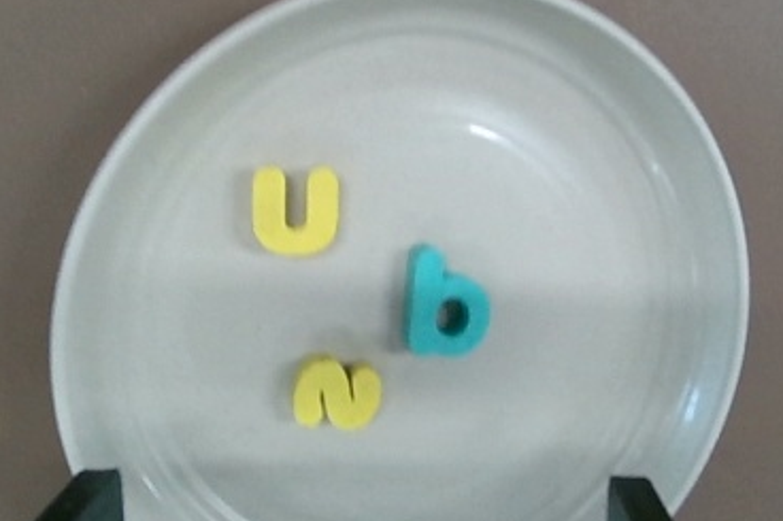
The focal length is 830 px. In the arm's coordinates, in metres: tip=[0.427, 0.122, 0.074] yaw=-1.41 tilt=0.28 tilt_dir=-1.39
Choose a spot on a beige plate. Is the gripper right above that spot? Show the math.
Beige plate: at (592, 107)
Going straight down, the gripper lands at: (316, 381)
Error right in the image ≈ 0.083 m
Error up in the image ≈ 0.076 m
Image right, in the arm's axes = (cos(yaw), sin(yaw)) = (cos(-1.41), sin(-1.41)) = (0.160, -0.987)
Image up, in the arm's axes = (-sin(yaw), cos(yaw)) = (0.987, 0.160)
Move = error right · image right + error up · image up = 0.083 · (0.160, -0.987) + 0.076 · (0.987, 0.160) = (0.088, -0.070) m
New position = tip + move = (0.427, 0.122) + (0.088, -0.070) = (0.515, 0.052) m
Length of the move = √(0.088² + (-0.070)²) = 0.112 m
Lined up (within 0.02 m)? 0.112 ≥ 0.02, so no
